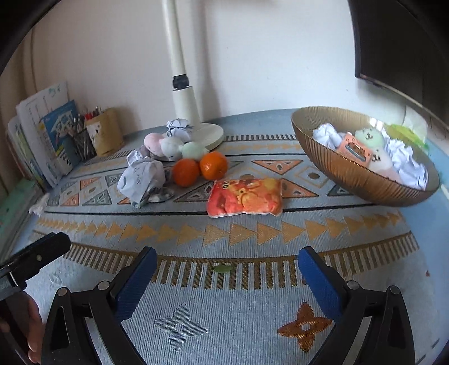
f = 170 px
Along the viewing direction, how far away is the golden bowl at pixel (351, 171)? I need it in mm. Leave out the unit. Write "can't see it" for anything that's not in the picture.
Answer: 137
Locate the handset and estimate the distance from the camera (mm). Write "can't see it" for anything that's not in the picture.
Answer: can't see it
